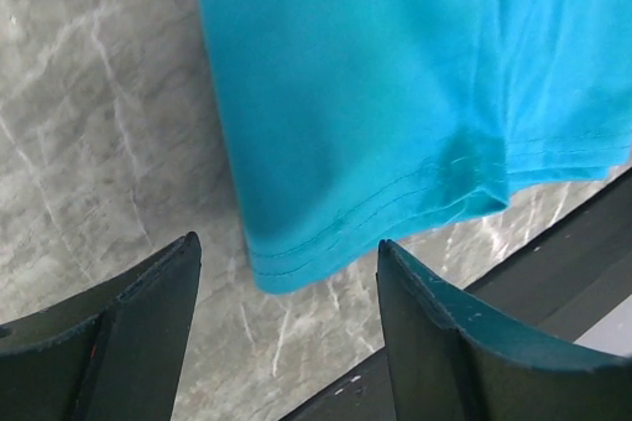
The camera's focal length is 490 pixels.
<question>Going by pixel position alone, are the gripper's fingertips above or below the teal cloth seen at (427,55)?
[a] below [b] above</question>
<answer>a</answer>
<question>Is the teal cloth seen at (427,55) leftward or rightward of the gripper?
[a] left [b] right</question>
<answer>b</answer>
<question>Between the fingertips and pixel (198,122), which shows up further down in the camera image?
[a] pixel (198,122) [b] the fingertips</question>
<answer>b</answer>
